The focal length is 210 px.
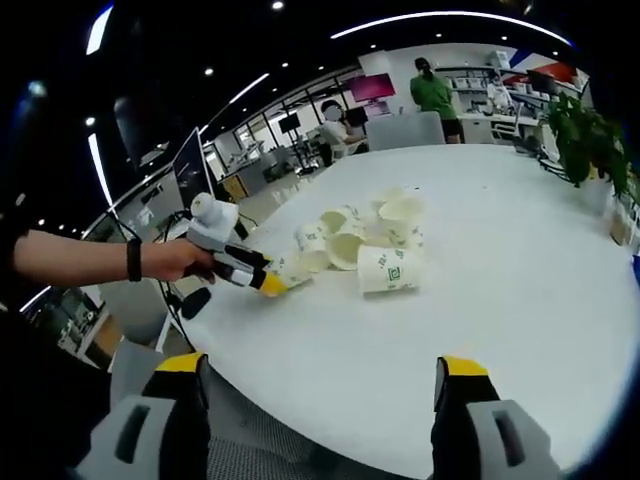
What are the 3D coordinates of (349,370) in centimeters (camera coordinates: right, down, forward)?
(3.4, 13.6, 22.6)

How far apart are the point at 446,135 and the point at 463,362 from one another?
259.6 cm

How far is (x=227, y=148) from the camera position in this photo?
4894mm

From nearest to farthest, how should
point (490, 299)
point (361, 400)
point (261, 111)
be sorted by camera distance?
point (361, 400) < point (490, 299) < point (261, 111)

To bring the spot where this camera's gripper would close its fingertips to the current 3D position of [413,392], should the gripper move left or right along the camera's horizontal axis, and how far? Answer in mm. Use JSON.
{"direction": "right", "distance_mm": 87}

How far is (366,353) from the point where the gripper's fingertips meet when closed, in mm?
134

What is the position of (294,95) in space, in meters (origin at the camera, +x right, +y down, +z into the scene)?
(-0.701, -4.299, 4.326)

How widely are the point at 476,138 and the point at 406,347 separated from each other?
2744 millimetres

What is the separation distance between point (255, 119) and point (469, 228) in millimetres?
6091

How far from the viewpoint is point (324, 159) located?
3901mm

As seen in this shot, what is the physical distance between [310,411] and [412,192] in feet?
1.779

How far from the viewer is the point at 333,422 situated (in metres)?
0.179

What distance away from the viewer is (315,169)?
14.264 ft

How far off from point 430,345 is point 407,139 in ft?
3.566

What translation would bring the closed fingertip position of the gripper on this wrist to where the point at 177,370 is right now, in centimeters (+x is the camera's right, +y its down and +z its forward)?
(-8.1, 0.0, -5.4)

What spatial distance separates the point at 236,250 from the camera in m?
0.354

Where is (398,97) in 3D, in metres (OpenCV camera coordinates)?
(1.629, -3.367, 3.246)

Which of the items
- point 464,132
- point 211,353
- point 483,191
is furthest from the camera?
point 464,132

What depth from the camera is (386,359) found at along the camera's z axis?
220 mm

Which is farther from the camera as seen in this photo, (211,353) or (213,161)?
(213,161)

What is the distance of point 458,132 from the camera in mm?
1710

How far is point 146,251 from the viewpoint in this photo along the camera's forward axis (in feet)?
0.770

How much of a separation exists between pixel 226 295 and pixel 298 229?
23.0 cm

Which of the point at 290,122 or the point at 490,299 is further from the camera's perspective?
the point at 290,122

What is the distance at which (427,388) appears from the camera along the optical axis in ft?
0.562

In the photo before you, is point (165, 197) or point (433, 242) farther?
point (165, 197)

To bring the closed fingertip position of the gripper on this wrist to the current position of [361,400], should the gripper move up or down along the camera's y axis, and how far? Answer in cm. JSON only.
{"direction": "down", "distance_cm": 10.3}
